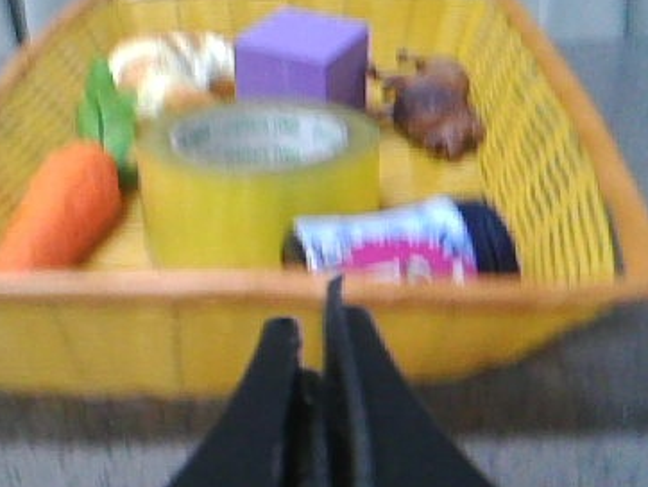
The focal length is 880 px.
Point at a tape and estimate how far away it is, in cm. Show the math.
Location: (230, 170)
Endpoints: (140, 183), (378, 183)
Span in the image = 378 − 140 = 238 px
Physical span ≈ 10.4 cm
Distance from the camera = focal length × physical span / span in the image = 880 × 10.4 / 238 = 38.5 cm
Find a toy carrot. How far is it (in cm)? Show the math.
Location: (67, 210)
Endpoints: (24, 195), (102, 235)
Span in the image = √((102 − 24)² + (235 − 195)²) = 88 px
Physical span ≈ 3.9 cm
Distance from the camera = focal length × physical span / span in the image = 880 × 3.9 / 88 = 39.0 cm
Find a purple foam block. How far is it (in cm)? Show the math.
Location: (298, 54)
Endpoints: (235, 49), (368, 62)
Span in the image = √((368 − 235)² + (62 − 49)²) = 134 px
Physical span ≈ 8.0 cm
Distance from the camera = focal length × physical span / span in the image = 880 × 8.0 / 134 = 52.5 cm
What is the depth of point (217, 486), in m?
0.075
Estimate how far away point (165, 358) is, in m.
0.289
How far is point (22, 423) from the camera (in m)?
0.310
